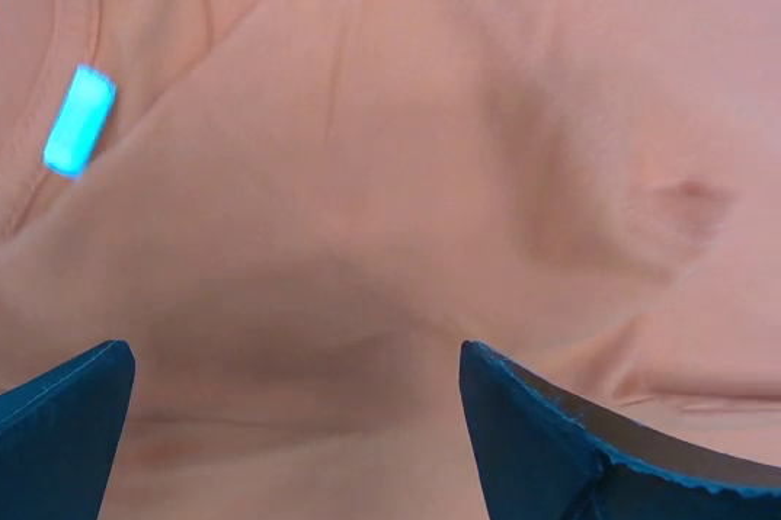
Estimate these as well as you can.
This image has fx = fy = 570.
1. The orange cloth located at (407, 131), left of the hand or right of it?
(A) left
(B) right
B
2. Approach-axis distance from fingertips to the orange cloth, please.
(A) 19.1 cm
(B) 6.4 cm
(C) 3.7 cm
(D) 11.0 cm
B
